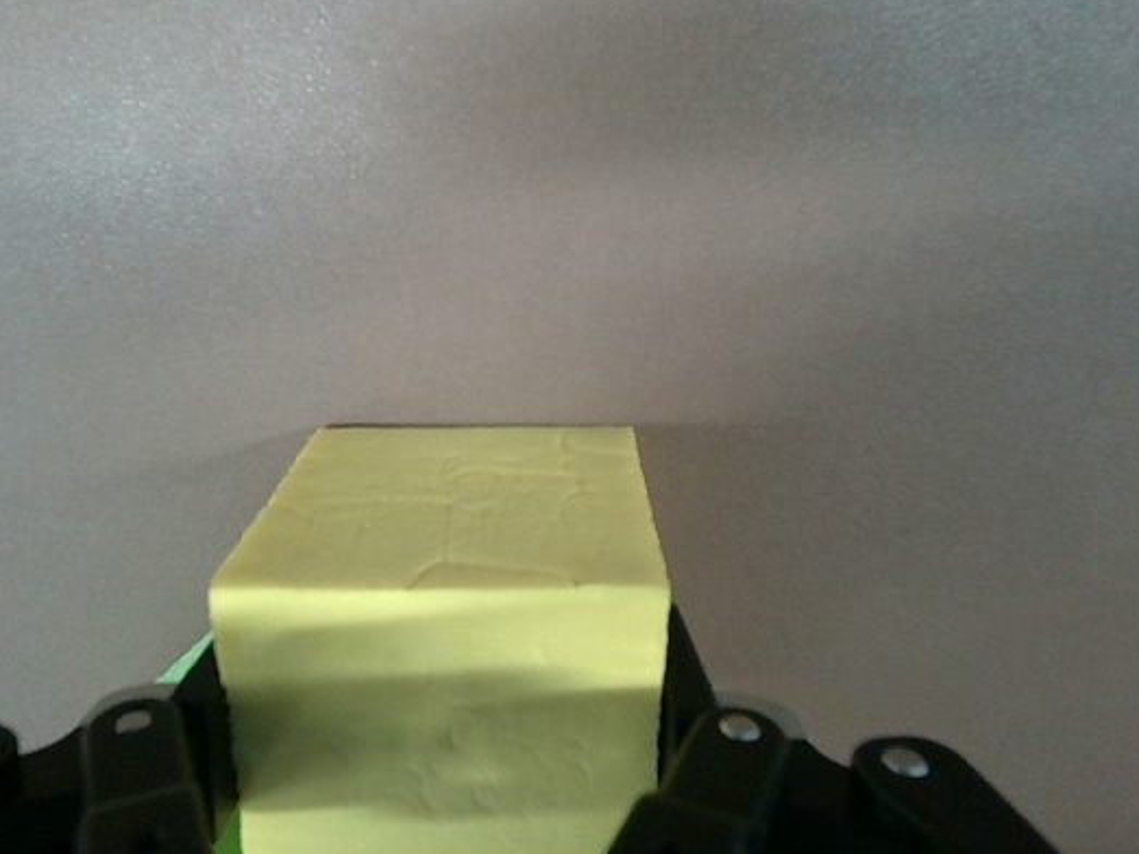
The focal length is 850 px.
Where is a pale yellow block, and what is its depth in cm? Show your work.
Position in the image: (441, 608)
Opposite edges: (216, 642), (665, 642)
Span in the image = 665 − 216 = 449 px
True span ≈ 6.2 cm
Depth = focal length × true span / span in the image = 850 × 6.2 / 449 = 11.7 cm
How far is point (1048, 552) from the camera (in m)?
0.173
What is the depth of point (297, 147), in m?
0.158
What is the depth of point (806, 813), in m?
0.103
